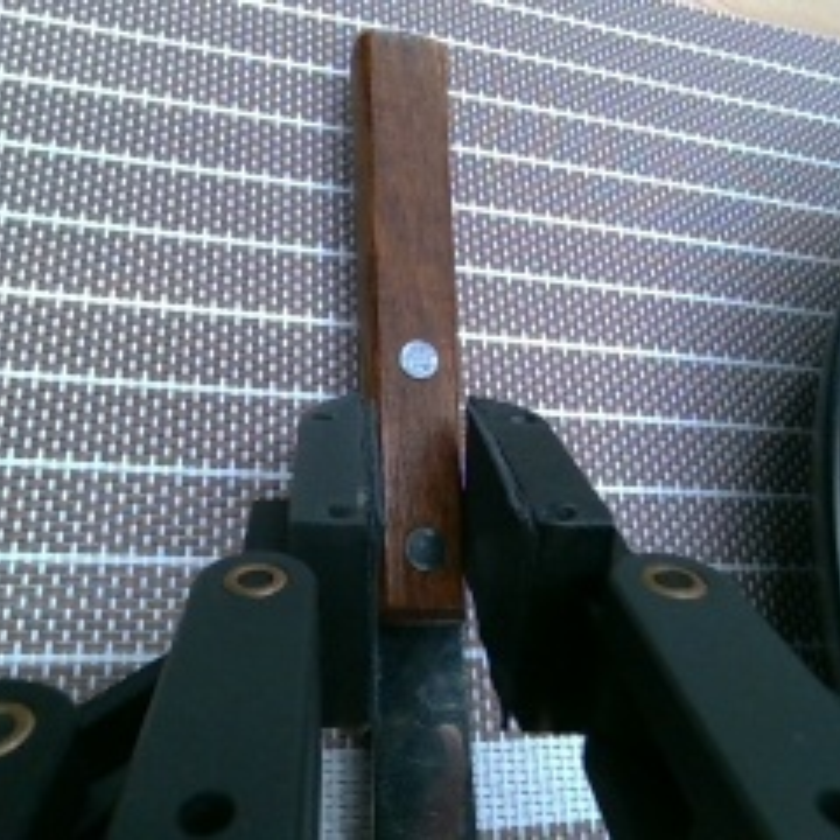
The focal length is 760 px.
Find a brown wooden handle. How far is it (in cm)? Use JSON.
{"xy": [397, 78], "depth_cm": 11.8}
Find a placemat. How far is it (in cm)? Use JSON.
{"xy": [117, 323], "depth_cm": 11.5}
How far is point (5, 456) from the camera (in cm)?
10.5
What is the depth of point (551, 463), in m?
0.082
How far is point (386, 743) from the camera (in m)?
0.086
